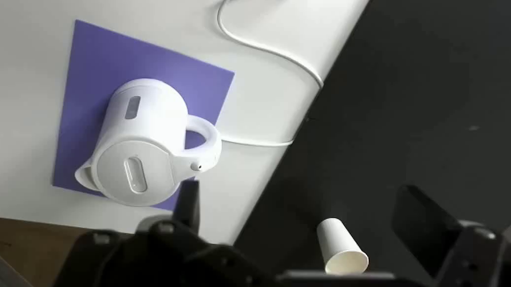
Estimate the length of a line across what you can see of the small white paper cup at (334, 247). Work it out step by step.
Physical size ≈ 7.2 cm
Opposite edges: (321, 251), (356, 243)
Size in the image = √((356 - 321)² + (251 - 243)²) = 36 px
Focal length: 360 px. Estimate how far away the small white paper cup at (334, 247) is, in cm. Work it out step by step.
Distance = focal length × physical size / size in the image = 360 × 7.2 / 36 = 72.0 cm
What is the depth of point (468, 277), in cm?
8.8
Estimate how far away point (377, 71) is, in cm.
62.3
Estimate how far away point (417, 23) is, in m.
0.585
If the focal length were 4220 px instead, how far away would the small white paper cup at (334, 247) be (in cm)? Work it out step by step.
Distance = focal length × physical size / size in the image = 4220 × 7.2 / 36 = 844.0 cm
